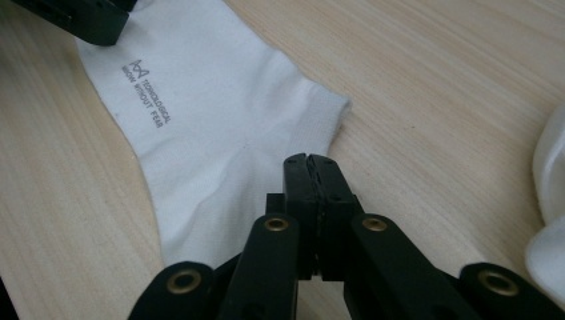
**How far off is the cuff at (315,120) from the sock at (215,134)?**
The distance separating the sock at (215,134) and the cuff at (315,120) is roughly 1.7 inches.

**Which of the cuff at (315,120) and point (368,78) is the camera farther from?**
In terms of distance to the camera, between the cuff at (315,120) and point (368,78) the larger belongs to point (368,78).

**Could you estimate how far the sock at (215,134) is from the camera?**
In this image, the depth of the sock at (215,134) is roughly 4.9 inches.

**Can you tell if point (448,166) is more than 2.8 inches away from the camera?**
yes

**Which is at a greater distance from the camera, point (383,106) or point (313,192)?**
For point (383,106) versus point (313,192), the deeper object is point (383,106).

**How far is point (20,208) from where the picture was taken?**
In camera coordinates, point (20,208) has a depth of 4.7 inches.

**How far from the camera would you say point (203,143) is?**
Point (203,143) has a depth from the camera of 5.0 inches.

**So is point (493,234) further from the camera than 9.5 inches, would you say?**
no

